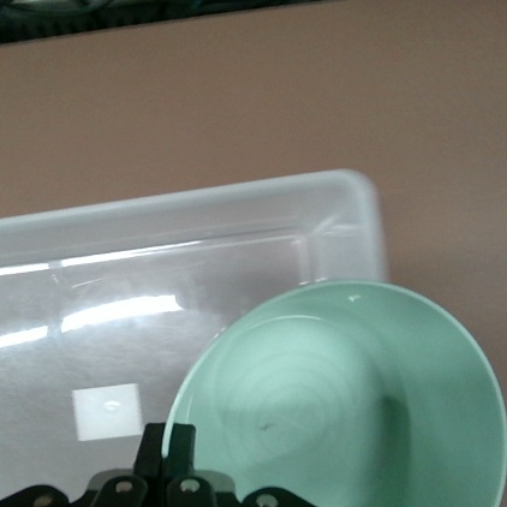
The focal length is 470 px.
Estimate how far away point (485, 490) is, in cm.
15.5
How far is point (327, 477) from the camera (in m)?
0.195
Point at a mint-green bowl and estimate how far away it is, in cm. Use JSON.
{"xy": [346, 395], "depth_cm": 19.3}
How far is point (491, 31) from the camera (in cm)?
31.2
